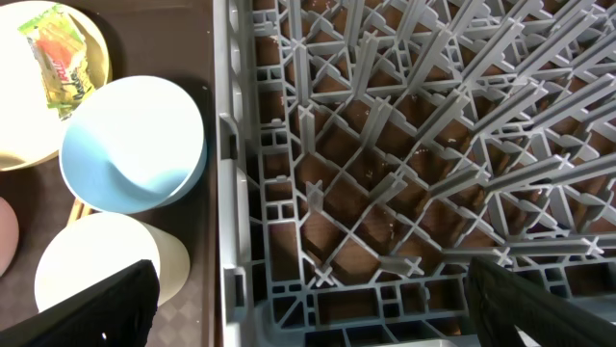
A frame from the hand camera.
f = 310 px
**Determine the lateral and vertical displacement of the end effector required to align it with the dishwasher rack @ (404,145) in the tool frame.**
right 91 mm; down 26 mm

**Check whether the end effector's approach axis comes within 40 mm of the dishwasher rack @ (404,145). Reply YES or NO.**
NO

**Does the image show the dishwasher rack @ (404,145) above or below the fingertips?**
above

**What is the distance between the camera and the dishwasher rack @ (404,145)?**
290 mm

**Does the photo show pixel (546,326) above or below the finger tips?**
below

